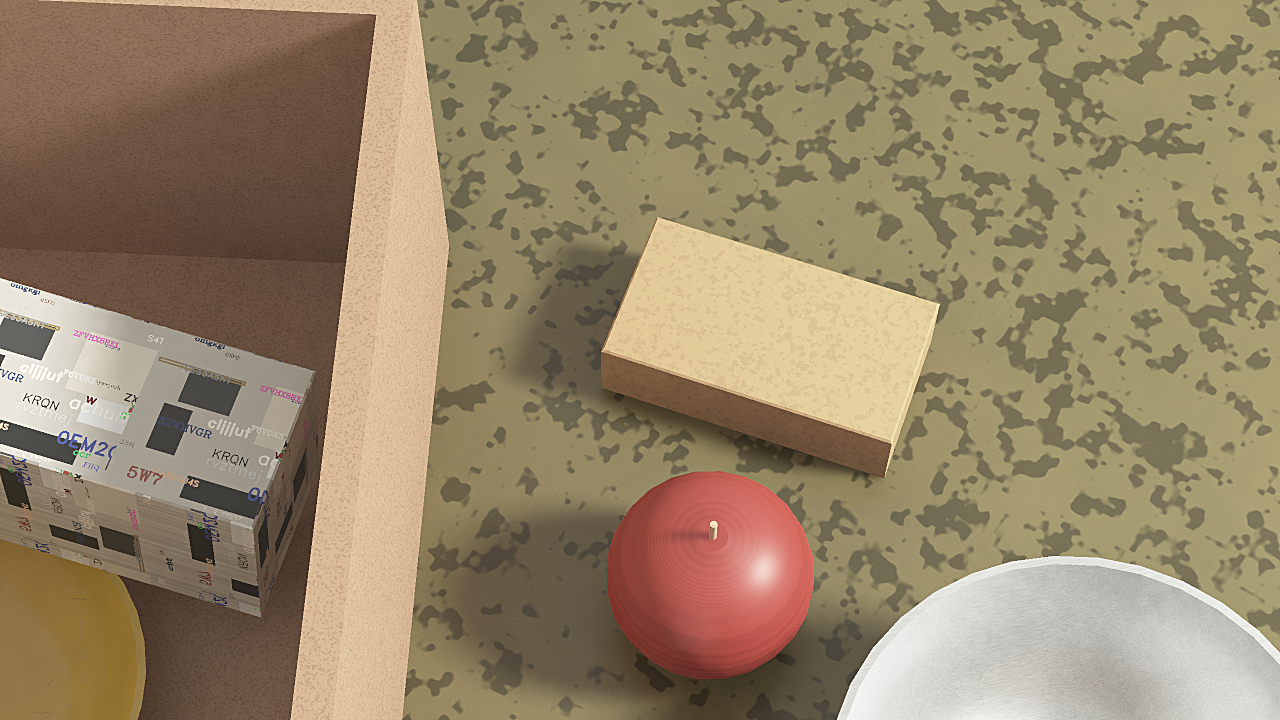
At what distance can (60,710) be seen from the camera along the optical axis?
855mm

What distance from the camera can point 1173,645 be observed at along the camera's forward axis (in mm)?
834

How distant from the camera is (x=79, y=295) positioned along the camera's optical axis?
0.938m

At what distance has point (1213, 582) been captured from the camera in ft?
2.910

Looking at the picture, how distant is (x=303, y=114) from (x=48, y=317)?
0.115m

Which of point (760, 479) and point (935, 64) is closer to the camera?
point (760, 479)

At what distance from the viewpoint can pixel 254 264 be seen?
945 millimetres

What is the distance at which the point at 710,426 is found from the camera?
91.6 centimetres

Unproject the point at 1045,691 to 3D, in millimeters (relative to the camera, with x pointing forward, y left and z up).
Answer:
(853, -144, -118)

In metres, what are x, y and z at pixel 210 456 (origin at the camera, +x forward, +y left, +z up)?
(0.796, 0.142, -0.032)

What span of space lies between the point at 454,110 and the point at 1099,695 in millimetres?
351

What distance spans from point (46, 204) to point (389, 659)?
0.779ft

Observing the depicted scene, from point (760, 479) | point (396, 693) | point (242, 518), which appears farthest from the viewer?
point (760, 479)

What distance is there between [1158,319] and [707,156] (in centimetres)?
19.1

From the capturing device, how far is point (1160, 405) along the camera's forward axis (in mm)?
921

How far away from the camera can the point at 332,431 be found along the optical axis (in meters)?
0.725
